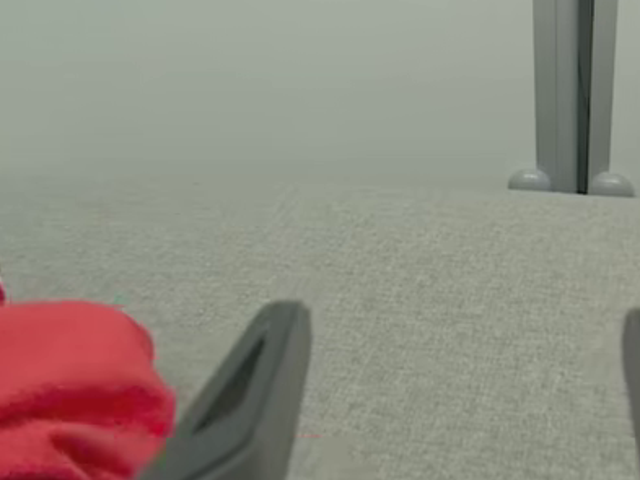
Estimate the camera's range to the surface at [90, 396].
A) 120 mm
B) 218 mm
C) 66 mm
B
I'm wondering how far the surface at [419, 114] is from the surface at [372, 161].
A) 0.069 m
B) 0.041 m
A
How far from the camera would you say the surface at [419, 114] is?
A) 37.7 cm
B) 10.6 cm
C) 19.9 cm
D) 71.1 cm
D
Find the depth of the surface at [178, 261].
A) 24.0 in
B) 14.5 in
B
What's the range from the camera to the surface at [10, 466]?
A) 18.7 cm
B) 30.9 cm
A
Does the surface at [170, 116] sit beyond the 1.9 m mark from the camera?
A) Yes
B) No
B
